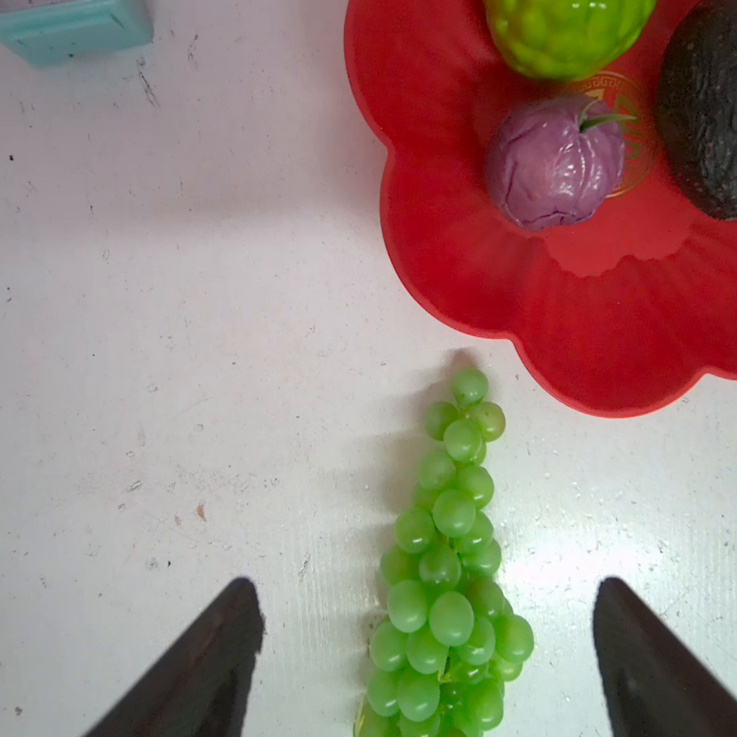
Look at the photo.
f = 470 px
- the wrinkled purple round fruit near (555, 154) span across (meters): 0.058
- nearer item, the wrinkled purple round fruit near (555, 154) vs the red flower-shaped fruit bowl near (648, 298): wrinkled purple round fruit
